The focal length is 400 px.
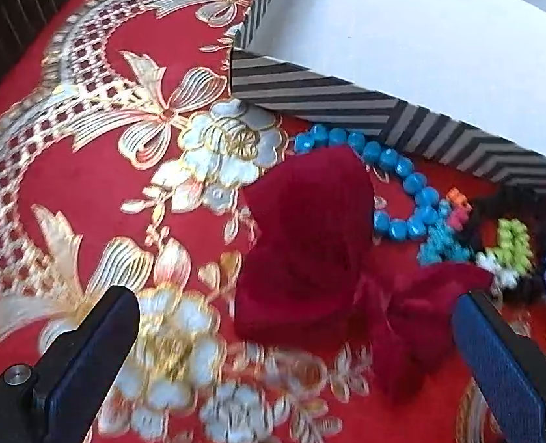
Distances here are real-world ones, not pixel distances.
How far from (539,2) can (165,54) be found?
1.071 ft

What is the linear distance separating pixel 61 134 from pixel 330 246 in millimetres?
149

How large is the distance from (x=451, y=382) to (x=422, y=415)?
20 millimetres

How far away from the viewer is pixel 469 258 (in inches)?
6.41

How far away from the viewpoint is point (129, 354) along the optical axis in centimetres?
15.3

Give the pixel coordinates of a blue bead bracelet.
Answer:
[392, 186]

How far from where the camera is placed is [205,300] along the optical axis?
164mm

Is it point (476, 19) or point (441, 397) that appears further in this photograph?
point (476, 19)

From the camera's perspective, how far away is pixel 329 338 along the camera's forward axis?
0.162m

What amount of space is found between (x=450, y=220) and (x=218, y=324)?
0.110 meters

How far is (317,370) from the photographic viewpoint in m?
0.156

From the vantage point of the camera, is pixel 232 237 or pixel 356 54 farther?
pixel 356 54

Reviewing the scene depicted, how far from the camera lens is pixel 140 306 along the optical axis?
0.527ft

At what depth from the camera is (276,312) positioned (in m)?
0.149

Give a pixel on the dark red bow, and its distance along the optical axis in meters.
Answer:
[333,257], 0.148 meters

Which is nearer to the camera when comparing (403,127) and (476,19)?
(403,127)

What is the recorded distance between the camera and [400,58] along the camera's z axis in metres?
0.222

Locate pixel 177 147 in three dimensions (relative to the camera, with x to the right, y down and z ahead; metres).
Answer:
(-0.047, -0.035, 0.189)

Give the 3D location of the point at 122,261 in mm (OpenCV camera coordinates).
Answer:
(-66, 18, 167)
